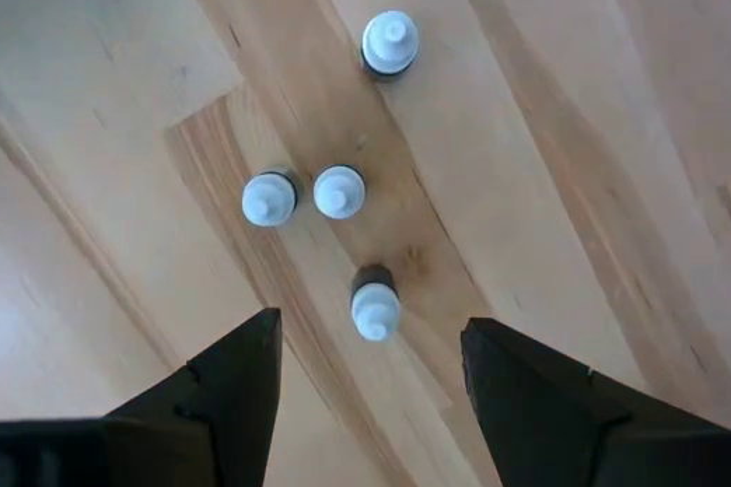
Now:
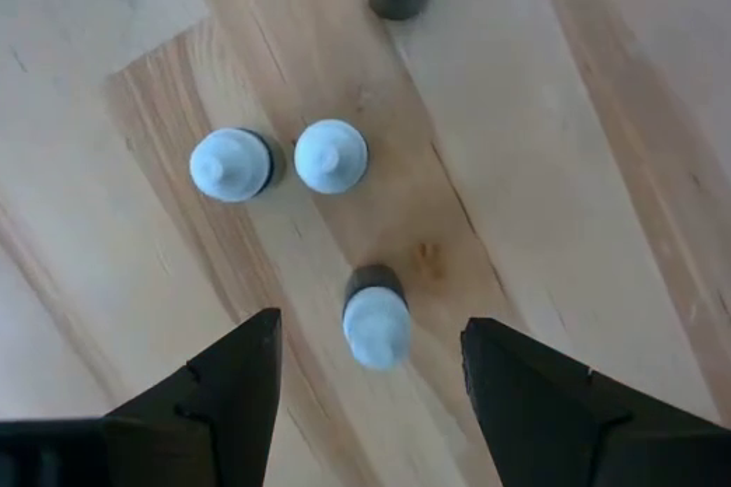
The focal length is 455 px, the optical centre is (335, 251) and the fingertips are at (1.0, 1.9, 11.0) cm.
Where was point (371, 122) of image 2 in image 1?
[367, 157]
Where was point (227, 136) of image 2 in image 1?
[266, 181]
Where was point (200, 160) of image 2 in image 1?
[252, 202]
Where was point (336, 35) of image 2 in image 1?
[339, 94]
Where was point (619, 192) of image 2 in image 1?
[556, 204]
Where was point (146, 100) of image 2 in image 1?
[196, 146]
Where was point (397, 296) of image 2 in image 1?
[390, 289]
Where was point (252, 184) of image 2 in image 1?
[284, 213]
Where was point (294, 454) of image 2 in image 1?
[312, 410]
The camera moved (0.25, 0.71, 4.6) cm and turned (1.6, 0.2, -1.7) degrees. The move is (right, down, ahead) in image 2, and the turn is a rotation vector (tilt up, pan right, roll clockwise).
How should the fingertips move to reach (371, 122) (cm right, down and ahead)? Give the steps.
In image 1: (367, 157)
Lens distortion: small
Without the rotation = (367, 157) rotated by (-1.6, -0.2, 1.7) degrees = (368, 171)
Disparity in y = 171 - 122 = 49 px
Pixels from centre = 171 - 251 = -80 px
Depth = (focal length * move down - pixels from centre * move ahead) / disparity = (455 * 0.71 - (-80) * 4.6) / 49 = (323.05 - (-368)) / 49 = 691.05 / 49 = 14.1 cm
Right of the camera = (x - centre x) * depth / focal length = (371 - 335) * 14.1 / 455 = 1.1 cm
Down from the camera = (y - centre y) * depth / focal length = (122 - 251) * 14.1 / 455 = -4.0 cm
Offset = (right, down, depth) - fingertips = (1.1, -4.0, 14.1) - (1.0, 1.9, 11.0) = (0.1, -5.9, 3.1) cm
Between the fingers? no
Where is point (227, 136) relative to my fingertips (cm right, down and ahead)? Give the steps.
In image 1: (266, 181)
Lens distortion: small
Without the rotation = (266, 181) rotated by (-1.6, -0.2, 1.7) degrees = (267, 192)
Disparity in y = 192 - 136 = 56 px
Pixels from centre = 192 - 251 = -59 px
Depth = (focal length * move down - pixels from centre * move ahead) / disparity = (455 * 0.71 - (-59) * 4.6) / 56 = (323.05 - (-271.4)) / 56 = 594.45 / 56 = 10.6 cm
Right of the camera = (x - centre x) * depth / focal length = (227 - 335) * 10.6 / 455 = -2.5 cm
Down from the camera = (y - centre y) * depth / focal length = (136 - 251) * 10.6 / 455 = -2.7 cm
Offset = (right, down, depth) - fingertips = (-2.5, -2.7, 10.6) - (1.0, 1.9, 11.0) = (-3.5, -4.6, -0.4) cm
Between the fingers? no
